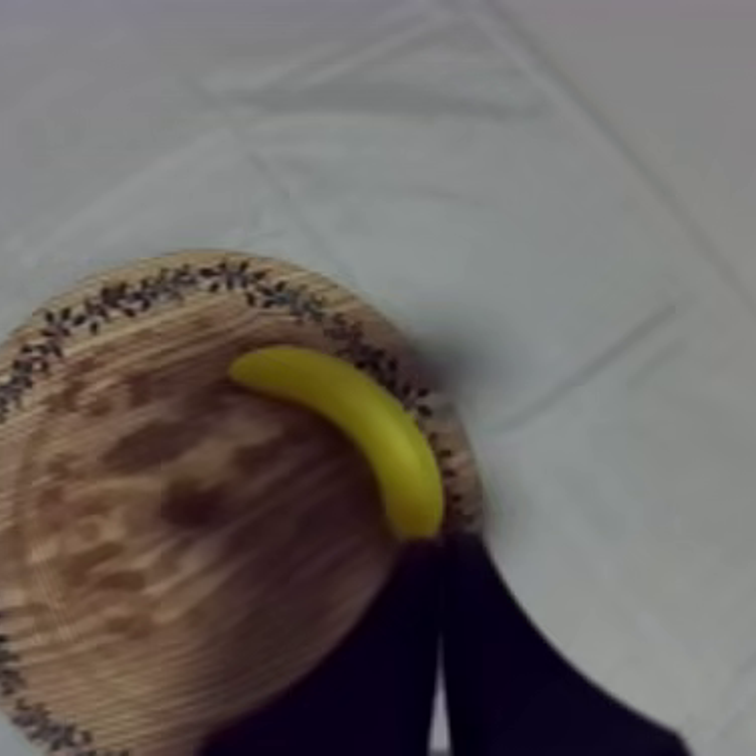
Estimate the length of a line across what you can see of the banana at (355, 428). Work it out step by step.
Physical span ≈ 12.6 cm
Opposite edges: (269, 346), (442, 511)
Span in the image = √((442 - 269)² + (511 - 346)²) = 239 px
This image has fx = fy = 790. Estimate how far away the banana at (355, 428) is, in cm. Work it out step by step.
Depth = focal length × physical span / span in the image = 790 × 12.6 / 239 = 41.6 cm
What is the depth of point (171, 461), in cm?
39.8
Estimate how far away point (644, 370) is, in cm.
47.4
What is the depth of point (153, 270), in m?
0.411
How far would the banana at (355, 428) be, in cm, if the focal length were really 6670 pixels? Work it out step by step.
Depth = focal length × physical span / span in the image = 6670 × 12.6 / 239 = 351.6 cm
